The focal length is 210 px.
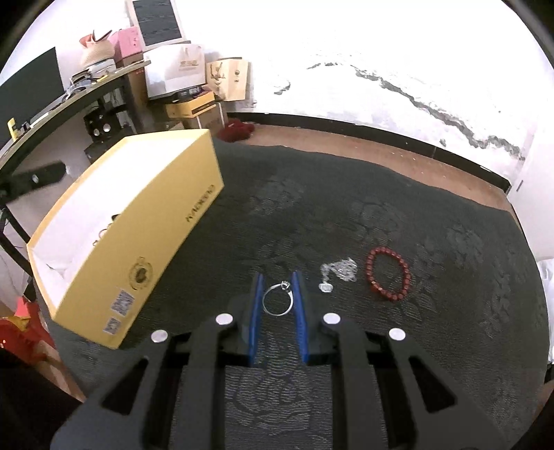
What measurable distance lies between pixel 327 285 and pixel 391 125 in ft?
4.71

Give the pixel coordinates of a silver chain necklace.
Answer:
(341, 271)

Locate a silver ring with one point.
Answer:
(277, 299)

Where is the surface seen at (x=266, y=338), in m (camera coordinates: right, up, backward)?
(-0.011, -0.111, -0.190)

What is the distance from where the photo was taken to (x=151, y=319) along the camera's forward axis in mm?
203

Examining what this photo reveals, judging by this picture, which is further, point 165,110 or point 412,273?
point 165,110

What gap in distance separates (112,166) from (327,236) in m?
0.42

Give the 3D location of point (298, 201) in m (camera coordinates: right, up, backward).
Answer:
(0.031, 0.037, -0.313)

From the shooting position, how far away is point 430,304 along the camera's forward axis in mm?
190

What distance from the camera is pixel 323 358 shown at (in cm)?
6.6

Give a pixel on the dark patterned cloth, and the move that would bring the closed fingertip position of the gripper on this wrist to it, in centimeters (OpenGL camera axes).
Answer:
[346, 207], offset (9.9, 6.4, -17.0)

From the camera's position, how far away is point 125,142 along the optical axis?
1.090 feet

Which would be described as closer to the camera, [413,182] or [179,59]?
[413,182]

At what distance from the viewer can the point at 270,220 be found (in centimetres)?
29.4

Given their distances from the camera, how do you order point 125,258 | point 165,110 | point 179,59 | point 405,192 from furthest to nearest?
point 165,110, point 179,59, point 405,192, point 125,258

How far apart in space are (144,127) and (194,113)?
0.38 meters

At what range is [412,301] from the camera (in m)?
0.20

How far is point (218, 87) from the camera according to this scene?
1289 millimetres

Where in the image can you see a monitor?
(28, 93)

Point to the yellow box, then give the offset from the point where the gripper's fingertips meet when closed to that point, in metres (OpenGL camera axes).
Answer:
[145,242], offset (-0.151, 0.019, -0.079)

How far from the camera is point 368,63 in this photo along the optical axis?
0.95 m

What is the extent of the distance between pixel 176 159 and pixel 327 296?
235 millimetres

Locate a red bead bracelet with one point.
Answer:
(388,273)
